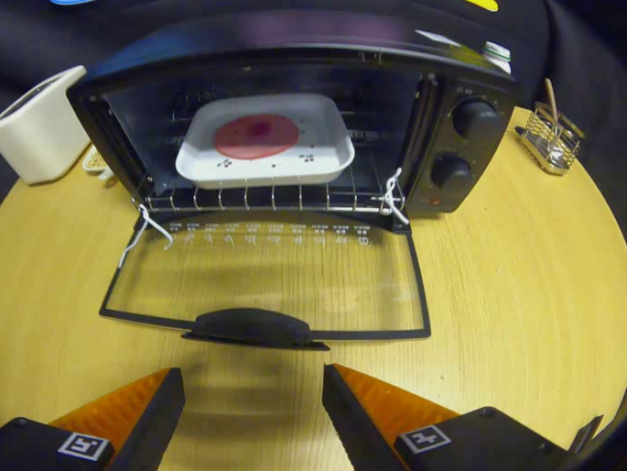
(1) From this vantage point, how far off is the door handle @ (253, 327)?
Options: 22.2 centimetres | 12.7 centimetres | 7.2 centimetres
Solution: 22.2 centimetres
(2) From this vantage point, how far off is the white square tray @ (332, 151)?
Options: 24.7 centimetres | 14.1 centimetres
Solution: 24.7 centimetres
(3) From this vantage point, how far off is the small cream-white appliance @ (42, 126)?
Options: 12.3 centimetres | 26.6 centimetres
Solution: 26.6 centimetres
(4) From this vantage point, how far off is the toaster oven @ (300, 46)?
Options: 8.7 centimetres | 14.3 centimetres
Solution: 14.3 centimetres
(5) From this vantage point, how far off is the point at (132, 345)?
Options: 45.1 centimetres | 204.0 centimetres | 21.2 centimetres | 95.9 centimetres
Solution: 21.2 centimetres
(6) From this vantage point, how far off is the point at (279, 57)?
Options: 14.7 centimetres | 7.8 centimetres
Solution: 14.7 centimetres
